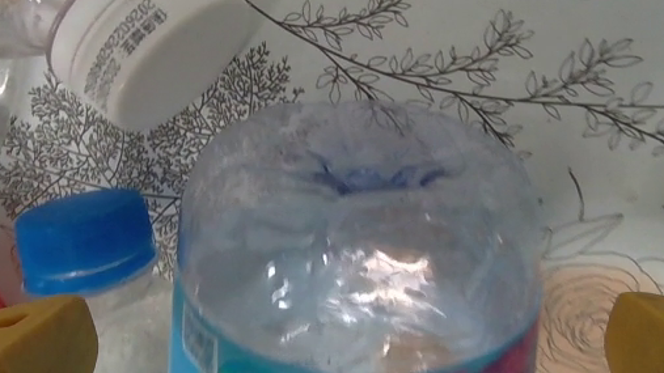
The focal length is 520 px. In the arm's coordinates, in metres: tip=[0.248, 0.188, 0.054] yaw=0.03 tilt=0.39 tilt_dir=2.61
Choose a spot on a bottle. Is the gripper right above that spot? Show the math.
Bottle: pixel (356, 297)
Spot straight below the gripper: (351, 321)
Gap right in the picture: about 0.003 m
Gap up in the picture: about 0.008 m
Picture right, in the arm's axes = (cos(yaw), sin(yaw)) = (cos(0.03), sin(0.03)) = (1.000, 0.030)
Picture up, in the arm's axes = (-sin(yaw), cos(yaw)) = (-0.030, 1.000)
Move = gap right * picture right + gap up * picture up = 0.003 * (1.000, 0.030) + 0.008 * (-0.030, 1.000) = (0.003, 0.008) m
Target = tip + move = (0.248, 0.188) + (0.003, 0.008) = (0.251, 0.196) m
Distance to move = sqrt(0.003^2 + 0.008^2) = 0.009 m
Lined up (within 0.02 m)? 0.009 < 0.02, so yes
